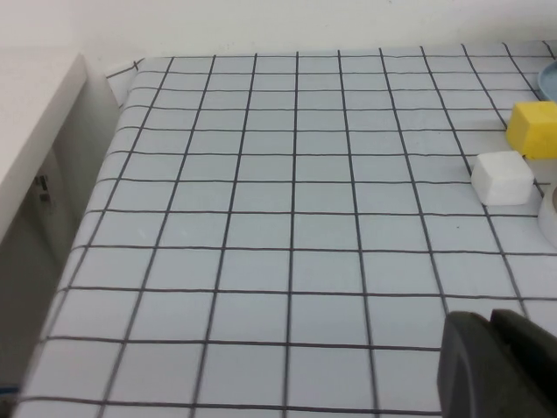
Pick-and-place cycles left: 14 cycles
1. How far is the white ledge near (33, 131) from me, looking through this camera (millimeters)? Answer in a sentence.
The camera's distance to the white ledge near (33, 131) comes out to 494 mm.
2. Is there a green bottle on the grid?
No, there is no green bottle in view.
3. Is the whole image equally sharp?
No, the grid lines look blurrier toward the bottom left.
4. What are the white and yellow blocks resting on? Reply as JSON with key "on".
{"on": "white surface with a black grid"}
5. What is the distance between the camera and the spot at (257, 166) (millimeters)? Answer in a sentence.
The spot at (257, 166) lies at roughly 448 mm from the camera.
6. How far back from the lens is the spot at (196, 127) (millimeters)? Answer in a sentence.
In camera coordinates, the spot at (196, 127) has a depth of 499 mm.
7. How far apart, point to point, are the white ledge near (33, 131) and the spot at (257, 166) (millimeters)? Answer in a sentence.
The straight-line distance between the white ledge near (33, 131) and the spot at (257, 166) is 215 mm.
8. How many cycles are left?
14 cycles
